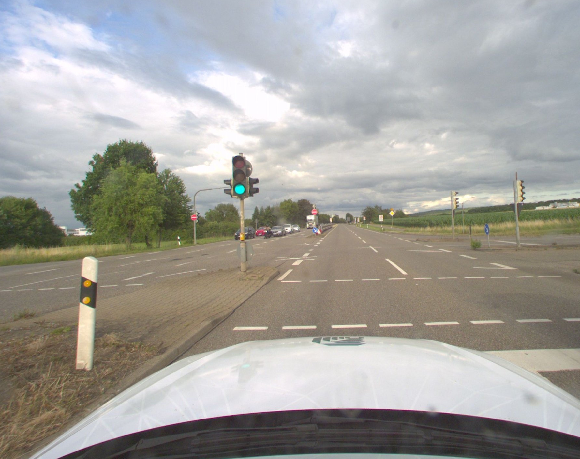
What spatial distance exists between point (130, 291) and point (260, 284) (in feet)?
10.5

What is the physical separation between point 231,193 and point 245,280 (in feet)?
8.81

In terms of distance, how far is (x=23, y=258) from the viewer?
24686 millimetres

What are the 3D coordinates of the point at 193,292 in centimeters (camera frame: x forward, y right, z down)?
(756, -209, 140)

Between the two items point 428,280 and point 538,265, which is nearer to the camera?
point 428,280

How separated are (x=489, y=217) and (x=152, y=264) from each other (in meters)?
45.1

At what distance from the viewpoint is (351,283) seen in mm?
7807

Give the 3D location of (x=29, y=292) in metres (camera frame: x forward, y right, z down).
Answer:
(9.78, -6.95, 1.68)

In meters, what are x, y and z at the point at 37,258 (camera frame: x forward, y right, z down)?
(24.52, -17.02, 1.91)

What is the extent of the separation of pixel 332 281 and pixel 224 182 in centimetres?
426

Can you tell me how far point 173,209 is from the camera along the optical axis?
1483 inches

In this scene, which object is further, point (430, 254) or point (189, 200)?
point (189, 200)

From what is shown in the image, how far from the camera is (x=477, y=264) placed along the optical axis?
10309 mm

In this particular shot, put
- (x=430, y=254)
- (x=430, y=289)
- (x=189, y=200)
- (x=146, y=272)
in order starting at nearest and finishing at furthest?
(x=430, y=289) → (x=146, y=272) → (x=430, y=254) → (x=189, y=200)

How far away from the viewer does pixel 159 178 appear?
3918 cm

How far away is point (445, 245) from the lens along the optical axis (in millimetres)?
19151

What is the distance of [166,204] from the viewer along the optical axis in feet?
128

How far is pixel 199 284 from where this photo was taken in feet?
27.4

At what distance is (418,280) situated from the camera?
785 centimetres

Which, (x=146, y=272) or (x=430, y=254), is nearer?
(x=146, y=272)

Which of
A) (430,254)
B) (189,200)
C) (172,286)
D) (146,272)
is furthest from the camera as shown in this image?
(189,200)

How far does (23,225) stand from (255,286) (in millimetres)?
100759

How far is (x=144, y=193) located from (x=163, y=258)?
15297mm
